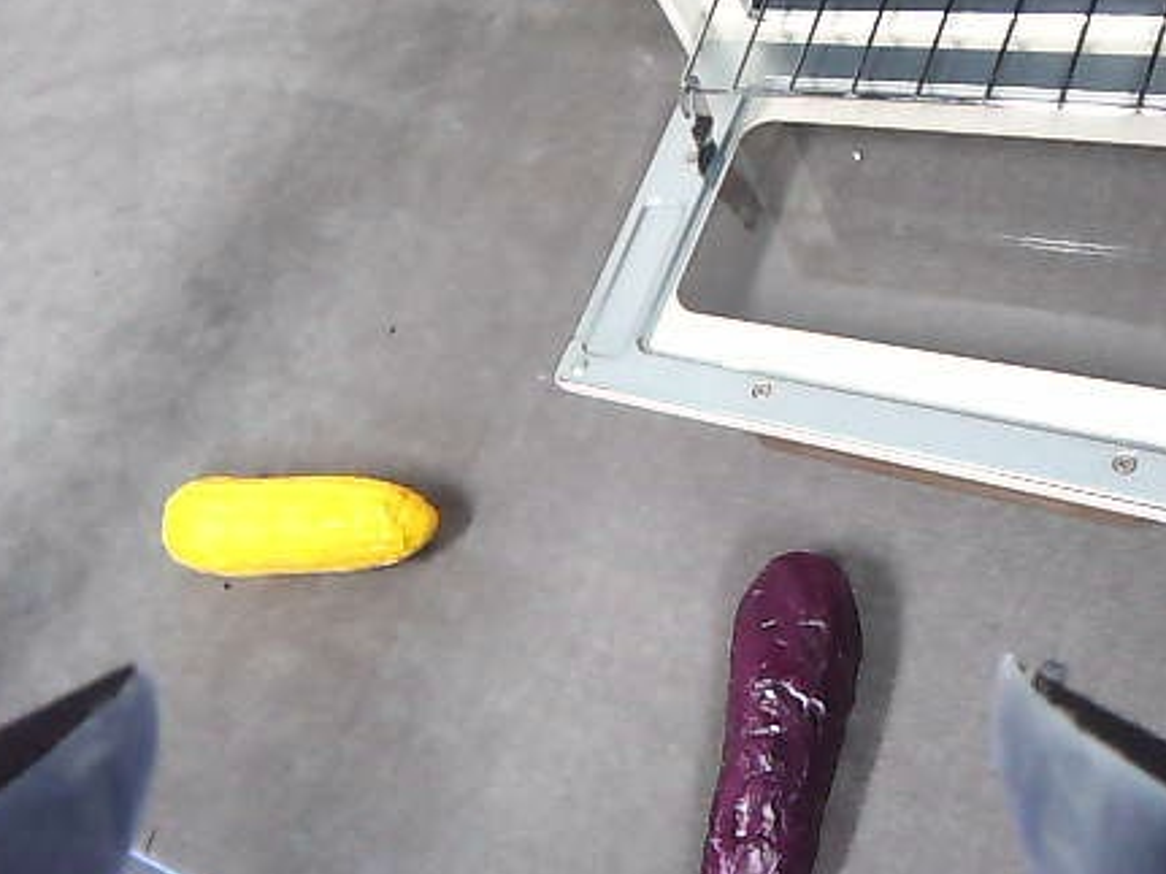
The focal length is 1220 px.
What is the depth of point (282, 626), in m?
0.533
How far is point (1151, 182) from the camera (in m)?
0.442
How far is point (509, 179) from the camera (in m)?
0.575
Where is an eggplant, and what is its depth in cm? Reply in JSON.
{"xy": [796, 623], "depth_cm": 39.3}
